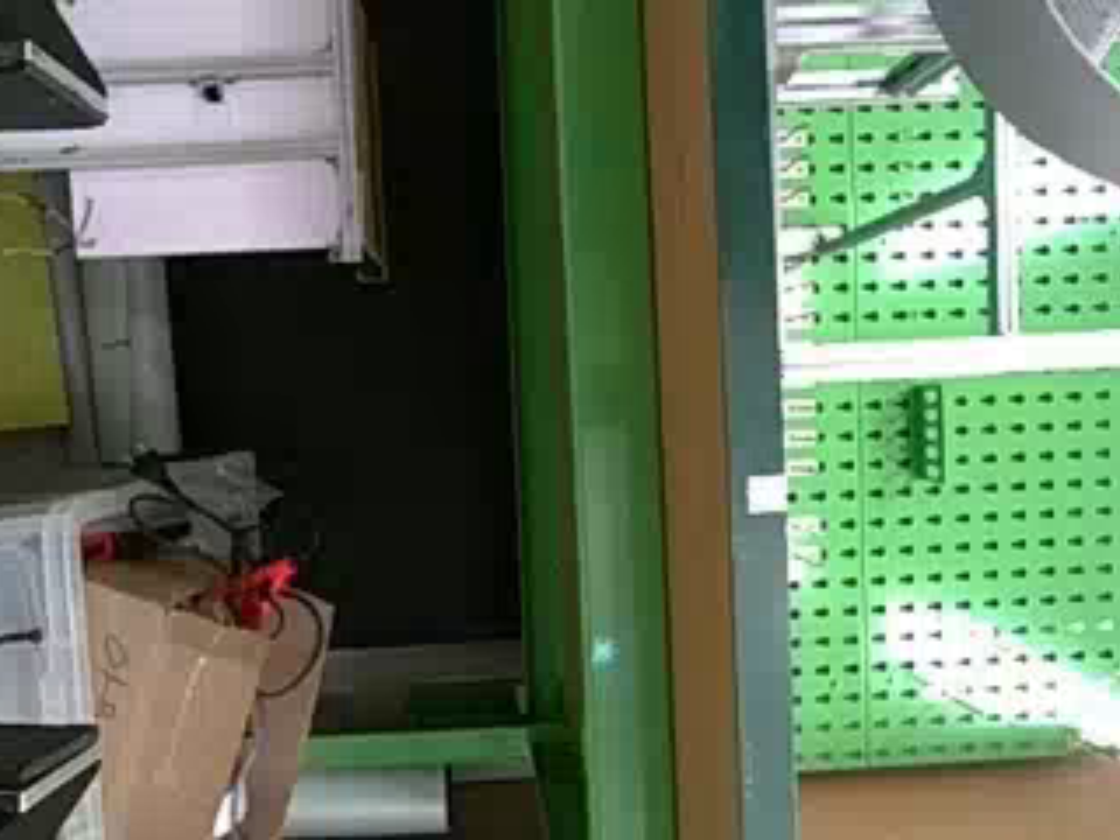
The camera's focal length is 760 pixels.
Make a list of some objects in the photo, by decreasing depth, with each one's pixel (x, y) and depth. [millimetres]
1. red clamp: [250, 600]; 776 mm
2. cardboard box: [176, 691]; 700 mm

